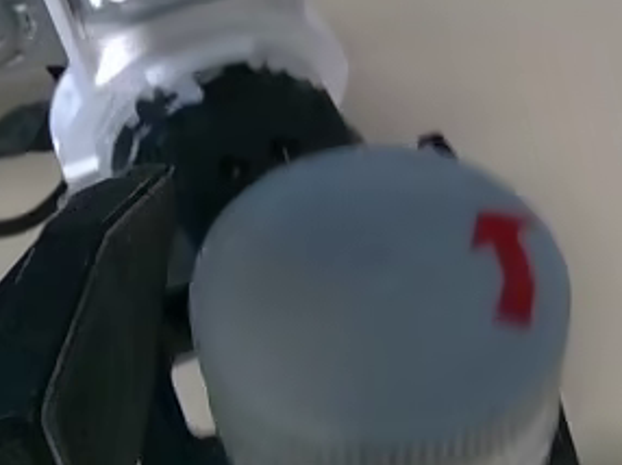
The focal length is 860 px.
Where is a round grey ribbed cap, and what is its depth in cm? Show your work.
Location: (381, 290)
Opposite edges: (199, 350), (567, 285)
Apparent size = sqrt((567 - 199)^2 + (350 - 285)^2) = 374 px
Physical size: about 4.5 cm
Distance from the camera = focal length * physical size / apparent size = 860 * 4.5 / 374 = 10.3 cm
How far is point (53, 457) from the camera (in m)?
0.077
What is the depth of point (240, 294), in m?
0.106
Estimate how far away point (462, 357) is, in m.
0.097
